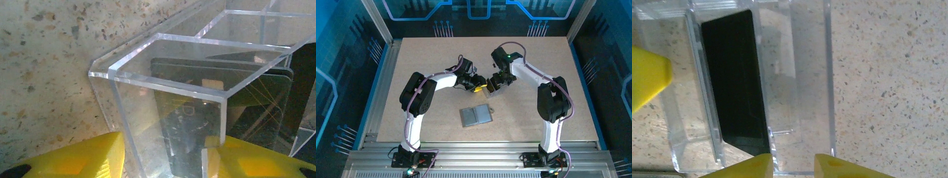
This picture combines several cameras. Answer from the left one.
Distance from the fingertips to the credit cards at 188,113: 0.03 meters.
